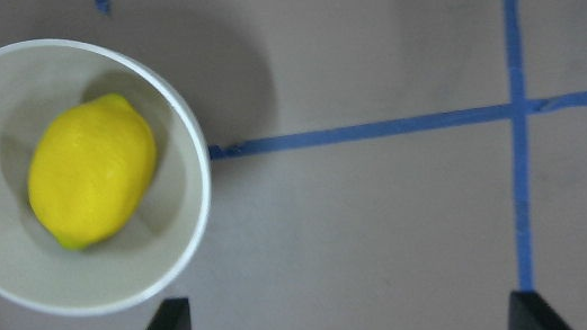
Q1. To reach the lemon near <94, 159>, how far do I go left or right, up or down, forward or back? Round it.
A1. 12 cm to the left / 2 cm up / 12 cm forward

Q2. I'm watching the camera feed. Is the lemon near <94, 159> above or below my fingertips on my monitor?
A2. above

